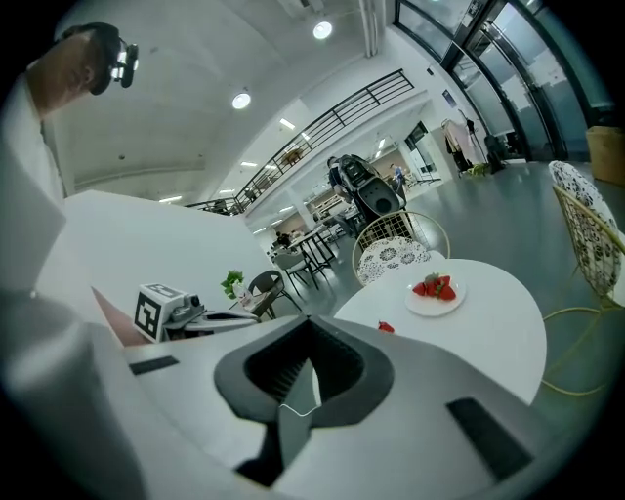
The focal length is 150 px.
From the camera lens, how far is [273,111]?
3.574m

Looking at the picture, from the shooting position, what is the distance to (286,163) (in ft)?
15.294

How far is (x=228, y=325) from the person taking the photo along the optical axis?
0.565 feet

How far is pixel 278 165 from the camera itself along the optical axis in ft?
15.418

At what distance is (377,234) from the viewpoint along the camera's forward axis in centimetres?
98.8

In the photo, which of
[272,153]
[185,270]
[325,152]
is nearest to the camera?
[185,270]

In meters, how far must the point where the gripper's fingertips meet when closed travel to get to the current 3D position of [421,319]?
0.314

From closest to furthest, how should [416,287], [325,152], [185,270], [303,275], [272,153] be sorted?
[416,287], [185,270], [303,275], [325,152], [272,153]

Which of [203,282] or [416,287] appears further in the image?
[203,282]

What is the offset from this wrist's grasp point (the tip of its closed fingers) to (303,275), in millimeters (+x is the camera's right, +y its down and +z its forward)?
(-179, 556, 2924)

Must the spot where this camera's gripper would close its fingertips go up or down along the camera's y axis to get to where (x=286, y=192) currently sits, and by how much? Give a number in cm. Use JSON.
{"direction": "up", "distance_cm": 187.0}

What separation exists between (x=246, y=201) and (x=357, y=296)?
19.544 ft

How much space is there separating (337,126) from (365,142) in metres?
1.020

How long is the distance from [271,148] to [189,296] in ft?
18.923

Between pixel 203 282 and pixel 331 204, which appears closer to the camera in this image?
pixel 203 282

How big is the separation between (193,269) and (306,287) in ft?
6.690

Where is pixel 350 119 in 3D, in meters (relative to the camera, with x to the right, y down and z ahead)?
(1.109, -3.718, 3.483)

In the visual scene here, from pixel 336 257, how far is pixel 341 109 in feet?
13.884

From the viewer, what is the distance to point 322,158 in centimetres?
404.8

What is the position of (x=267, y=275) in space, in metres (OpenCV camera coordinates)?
(-0.714, 0.465, 2.267)

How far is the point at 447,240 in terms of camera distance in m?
0.585

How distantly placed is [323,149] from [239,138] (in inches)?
113.50

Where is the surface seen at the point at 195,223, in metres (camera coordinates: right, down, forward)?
(-2.504, -0.504, 2.692)

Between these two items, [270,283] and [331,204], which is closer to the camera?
[270,283]

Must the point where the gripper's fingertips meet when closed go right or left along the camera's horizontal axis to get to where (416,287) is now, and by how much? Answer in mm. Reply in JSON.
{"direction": "right", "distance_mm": 272}

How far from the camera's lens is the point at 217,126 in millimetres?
3405

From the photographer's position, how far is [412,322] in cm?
27.3
